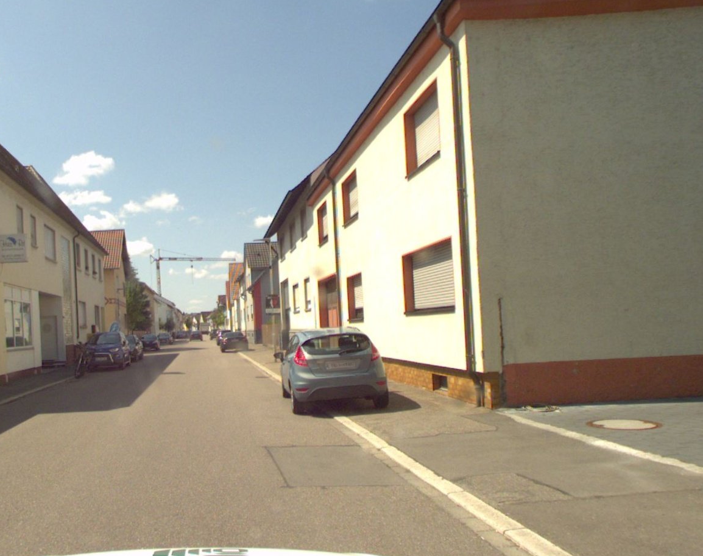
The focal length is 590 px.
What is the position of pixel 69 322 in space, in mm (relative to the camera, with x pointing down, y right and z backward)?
(2068, -13760, -26487)

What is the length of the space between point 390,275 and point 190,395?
5403mm

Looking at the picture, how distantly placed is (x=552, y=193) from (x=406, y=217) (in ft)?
11.1

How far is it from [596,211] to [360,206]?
722 cm

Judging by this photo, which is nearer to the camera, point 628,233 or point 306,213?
point 628,233

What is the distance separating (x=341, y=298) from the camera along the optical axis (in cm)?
1950

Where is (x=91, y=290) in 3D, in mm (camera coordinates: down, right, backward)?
(631, -15289, -32305)

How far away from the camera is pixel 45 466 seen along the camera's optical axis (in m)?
6.06

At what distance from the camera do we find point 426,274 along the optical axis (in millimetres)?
12897

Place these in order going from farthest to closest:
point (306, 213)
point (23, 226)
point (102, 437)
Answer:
point (306, 213)
point (23, 226)
point (102, 437)

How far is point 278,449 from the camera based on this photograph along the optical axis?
736 centimetres

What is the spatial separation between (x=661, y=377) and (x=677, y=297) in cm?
125

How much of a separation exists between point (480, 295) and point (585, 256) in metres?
1.72

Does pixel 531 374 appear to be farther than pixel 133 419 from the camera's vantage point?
Yes

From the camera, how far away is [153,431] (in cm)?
822

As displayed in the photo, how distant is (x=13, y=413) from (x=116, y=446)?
4.99 meters

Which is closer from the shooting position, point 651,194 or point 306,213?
point 651,194

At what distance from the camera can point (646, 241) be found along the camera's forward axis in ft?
35.4

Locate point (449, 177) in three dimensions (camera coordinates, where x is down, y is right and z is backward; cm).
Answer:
(-166, 151, -1108)

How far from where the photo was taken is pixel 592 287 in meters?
10.5

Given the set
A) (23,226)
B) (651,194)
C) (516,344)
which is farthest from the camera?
(23,226)

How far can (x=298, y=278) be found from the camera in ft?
94.5

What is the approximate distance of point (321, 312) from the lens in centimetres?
2358
